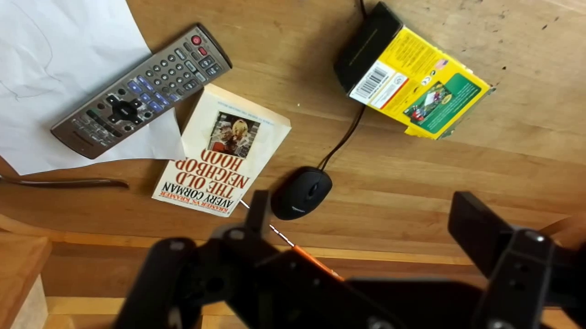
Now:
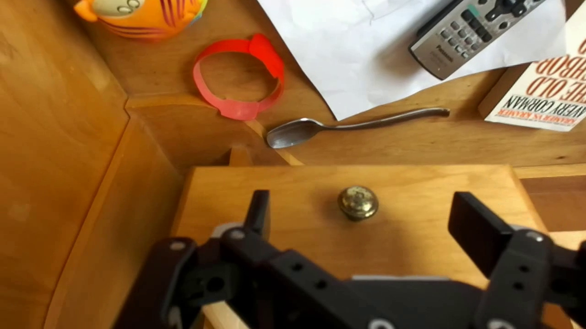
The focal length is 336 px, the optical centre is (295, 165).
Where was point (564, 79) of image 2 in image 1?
[202, 177]
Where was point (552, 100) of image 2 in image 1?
[201, 191]
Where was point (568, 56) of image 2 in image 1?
[196, 161]
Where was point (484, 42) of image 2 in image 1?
[117, 137]
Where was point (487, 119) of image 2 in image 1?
[153, 197]
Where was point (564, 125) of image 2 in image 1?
[221, 212]
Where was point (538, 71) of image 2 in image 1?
[178, 167]
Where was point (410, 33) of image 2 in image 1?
[64, 116]
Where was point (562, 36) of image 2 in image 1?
[181, 145]
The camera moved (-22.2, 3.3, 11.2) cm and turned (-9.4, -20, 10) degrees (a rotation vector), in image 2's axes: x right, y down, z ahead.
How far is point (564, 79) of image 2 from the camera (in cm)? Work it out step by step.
Same point in image 1: (202, 177)
Lens distortion: small
With the camera's turn undone = (202, 177) rotated by (9.4, 20, -10) degrees = (320, 127)
Shift in x = 320 - 564 = -244 px
Pixels from centre = 320 - 295 = 25 px
Depth = (focal length × move right - pixels from centre × move ahead) / shift = (336 × (-22.2) - 25 × 11.2) / (-244) = (-7459.2 - 280) / (-244) = -7739.2 / (-244) = 31.7 cm
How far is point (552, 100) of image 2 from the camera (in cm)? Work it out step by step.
Same point in image 1: (201, 191)
Lens distortion: small
With the camera's turn undone = (201, 191) rotated by (9.4, 20, -10) degrees = (321, 141)
Shift in x = 321 - 552 = -231 px
Pixels from centre = 321 - 295 = 26 px
Depth = (focal length × move right - pixels from centre × move ahead) / shift = (336 × (-22.2) - 26 × 11.2) / (-231) = (-7459.2 - 291.2) / (-231) = -7750.4 / (-231) = 33.6 cm
